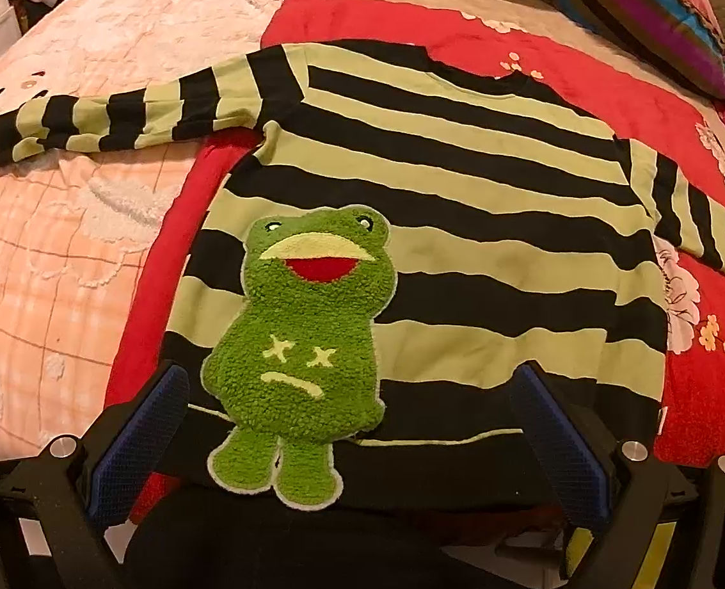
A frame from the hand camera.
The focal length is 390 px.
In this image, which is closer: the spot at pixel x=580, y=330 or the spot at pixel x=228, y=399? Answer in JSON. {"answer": "spot at pixel x=228, y=399"}
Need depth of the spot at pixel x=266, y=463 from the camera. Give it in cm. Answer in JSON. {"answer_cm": 19.8}
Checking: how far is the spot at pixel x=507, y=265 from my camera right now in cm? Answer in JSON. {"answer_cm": 29.8}
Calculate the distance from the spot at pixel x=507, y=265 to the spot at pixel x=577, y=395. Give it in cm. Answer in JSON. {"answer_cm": 11.7}
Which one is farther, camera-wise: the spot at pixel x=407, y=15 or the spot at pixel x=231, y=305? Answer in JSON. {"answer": "spot at pixel x=407, y=15"}
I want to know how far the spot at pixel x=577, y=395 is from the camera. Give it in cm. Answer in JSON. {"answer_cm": 23.4}
